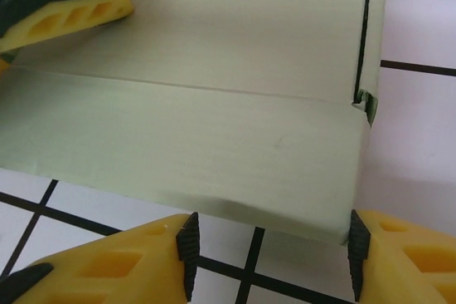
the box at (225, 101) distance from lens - 0.11 m.
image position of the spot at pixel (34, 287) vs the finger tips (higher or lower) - Lower.
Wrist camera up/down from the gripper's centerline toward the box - Up.
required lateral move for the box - Left.
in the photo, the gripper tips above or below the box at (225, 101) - Below.
